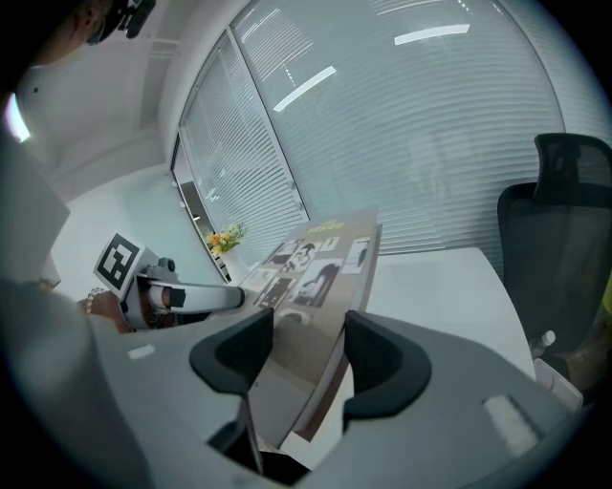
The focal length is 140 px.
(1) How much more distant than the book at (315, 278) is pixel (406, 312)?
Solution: 6.0 inches
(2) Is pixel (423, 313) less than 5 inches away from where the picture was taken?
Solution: No
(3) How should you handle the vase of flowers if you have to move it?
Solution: Gently, keeping it upright
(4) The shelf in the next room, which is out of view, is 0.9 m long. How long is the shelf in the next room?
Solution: 0.9 m
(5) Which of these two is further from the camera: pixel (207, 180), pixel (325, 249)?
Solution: Pixel (207, 180)
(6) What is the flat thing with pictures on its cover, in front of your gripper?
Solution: A book
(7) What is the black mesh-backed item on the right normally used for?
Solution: It is a chair, used for sitting on.
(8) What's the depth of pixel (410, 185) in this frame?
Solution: 15.0 inches
